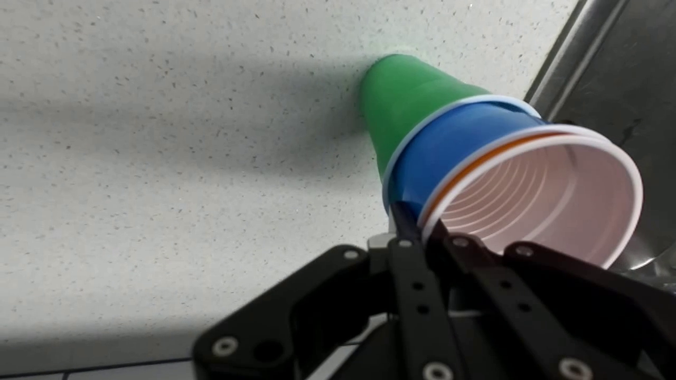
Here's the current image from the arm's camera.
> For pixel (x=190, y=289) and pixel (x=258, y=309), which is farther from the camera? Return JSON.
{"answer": "pixel (x=190, y=289)"}
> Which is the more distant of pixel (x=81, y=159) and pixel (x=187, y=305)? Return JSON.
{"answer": "pixel (x=187, y=305)"}
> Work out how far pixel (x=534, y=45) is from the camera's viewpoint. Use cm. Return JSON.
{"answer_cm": 29.6}
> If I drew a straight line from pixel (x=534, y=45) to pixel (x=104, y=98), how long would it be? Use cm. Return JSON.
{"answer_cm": 31.1}
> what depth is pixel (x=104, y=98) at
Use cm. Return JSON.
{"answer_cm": 25.9}
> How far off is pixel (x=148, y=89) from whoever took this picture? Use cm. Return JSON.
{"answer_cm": 26.0}
